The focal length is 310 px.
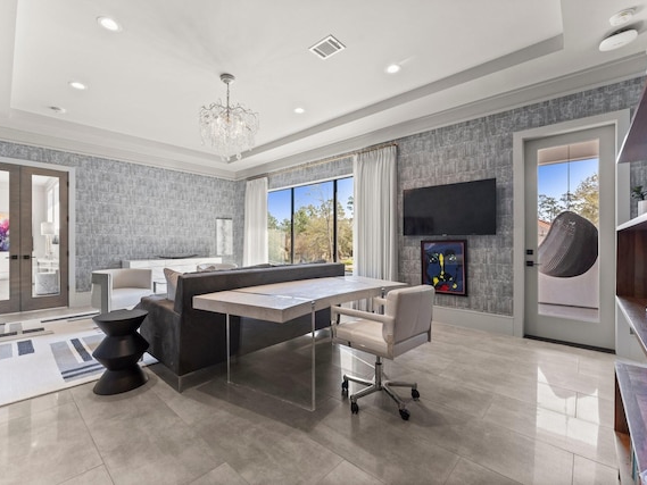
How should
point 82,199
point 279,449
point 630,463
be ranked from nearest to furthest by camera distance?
point 630,463 < point 279,449 < point 82,199

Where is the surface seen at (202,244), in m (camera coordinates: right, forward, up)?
(-2.79, 7.03, -0.05)

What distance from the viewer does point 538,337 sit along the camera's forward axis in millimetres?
3769

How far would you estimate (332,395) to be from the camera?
2381 millimetres

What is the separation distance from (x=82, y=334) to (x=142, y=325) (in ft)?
5.20

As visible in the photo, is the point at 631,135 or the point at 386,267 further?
the point at 386,267

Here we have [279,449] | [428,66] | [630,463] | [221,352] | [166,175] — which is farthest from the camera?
[166,175]

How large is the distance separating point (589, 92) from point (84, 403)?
17.9 feet

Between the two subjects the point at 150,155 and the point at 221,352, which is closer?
the point at 221,352

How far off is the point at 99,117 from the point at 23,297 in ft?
10.3

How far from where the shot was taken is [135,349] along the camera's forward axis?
7.98 feet

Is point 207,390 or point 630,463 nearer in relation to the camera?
point 630,463

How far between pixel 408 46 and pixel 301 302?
2665mm

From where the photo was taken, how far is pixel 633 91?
10.5 feet

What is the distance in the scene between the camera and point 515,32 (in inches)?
113

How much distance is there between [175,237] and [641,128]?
6877 mm

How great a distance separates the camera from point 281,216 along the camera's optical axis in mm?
6921

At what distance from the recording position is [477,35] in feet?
9.50

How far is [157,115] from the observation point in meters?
4.51

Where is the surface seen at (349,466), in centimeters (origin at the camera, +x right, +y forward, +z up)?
(13, 165, -118)

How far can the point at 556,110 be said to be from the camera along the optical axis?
3589 millimetres

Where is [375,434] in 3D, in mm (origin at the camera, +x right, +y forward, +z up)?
(314, 1916, -1172)

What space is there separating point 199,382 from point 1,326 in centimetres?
364
